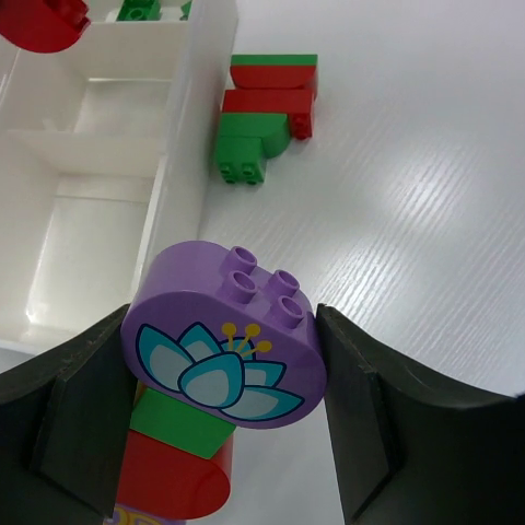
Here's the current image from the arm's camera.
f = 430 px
What does the purple flower-printed brick at pixel (220, 334) measure across?
(A) 4.5in
(B) 2.3in
B
Longest side of the green brick at pixel (162, 418) — how long?
(A) 1.2in
(B) 4.9in
(C) 1.9in
(D) 3.1in
A
If I'm looking through this camera, how far away is the purple flower-printed brick at pixel (220, 334)?
(A) 4.6in
(B) 6.7in
A
